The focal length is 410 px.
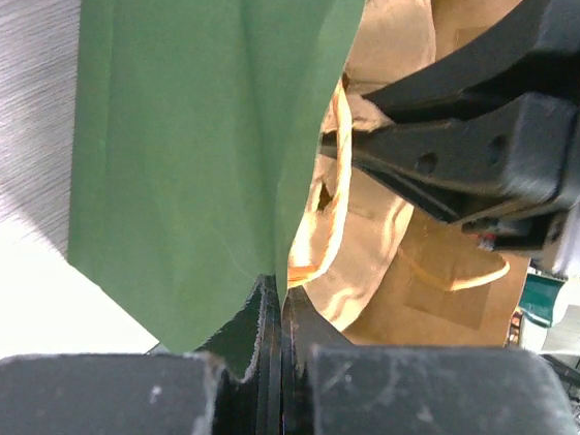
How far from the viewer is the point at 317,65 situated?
0.393 ft

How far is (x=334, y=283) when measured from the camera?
0.214 metres

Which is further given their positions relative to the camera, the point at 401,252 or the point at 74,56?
the point at 74,56

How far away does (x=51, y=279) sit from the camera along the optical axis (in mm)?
298

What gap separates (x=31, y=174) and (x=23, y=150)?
0.65 inches

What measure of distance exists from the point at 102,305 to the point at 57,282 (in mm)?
41

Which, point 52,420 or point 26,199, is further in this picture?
point 26,199

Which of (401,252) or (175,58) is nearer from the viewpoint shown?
(175,58)

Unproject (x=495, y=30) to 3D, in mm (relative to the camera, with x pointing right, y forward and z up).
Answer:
(57, 114, 52)

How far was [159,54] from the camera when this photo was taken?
19.4 centimetres

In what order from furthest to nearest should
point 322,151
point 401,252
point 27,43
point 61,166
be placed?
1. point 61,166
2. point 27,43
3. point 401,252
4. point 322,151

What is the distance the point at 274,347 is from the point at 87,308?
11.38 inches

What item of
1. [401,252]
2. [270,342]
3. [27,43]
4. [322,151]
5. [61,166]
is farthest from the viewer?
[61,166]

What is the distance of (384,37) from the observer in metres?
0.195

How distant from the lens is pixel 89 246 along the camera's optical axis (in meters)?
0.279

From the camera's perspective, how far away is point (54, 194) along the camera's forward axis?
28.9 centimetres

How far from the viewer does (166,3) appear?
0.186 metres

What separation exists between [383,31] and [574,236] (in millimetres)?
139

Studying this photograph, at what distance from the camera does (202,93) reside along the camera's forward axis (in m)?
0.176

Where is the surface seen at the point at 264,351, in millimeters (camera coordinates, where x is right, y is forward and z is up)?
(-5, 77, -26)

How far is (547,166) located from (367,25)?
0.428ft

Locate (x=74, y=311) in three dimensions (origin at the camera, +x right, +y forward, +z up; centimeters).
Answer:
(-16.9, 31.3, -7.4)

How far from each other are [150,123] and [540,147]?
0.576 ft
